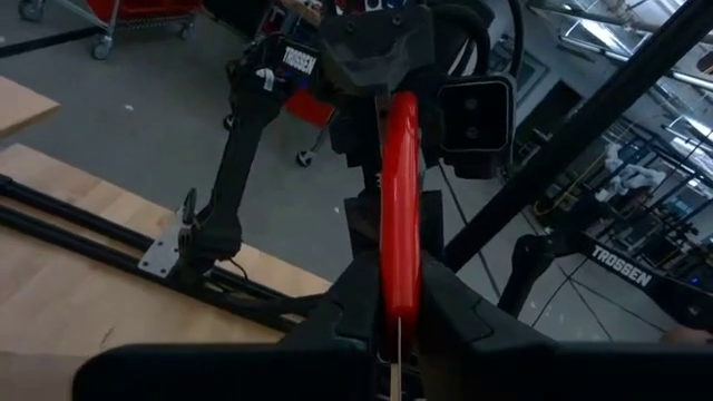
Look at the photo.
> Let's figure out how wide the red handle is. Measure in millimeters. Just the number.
11
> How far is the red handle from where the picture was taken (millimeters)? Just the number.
108
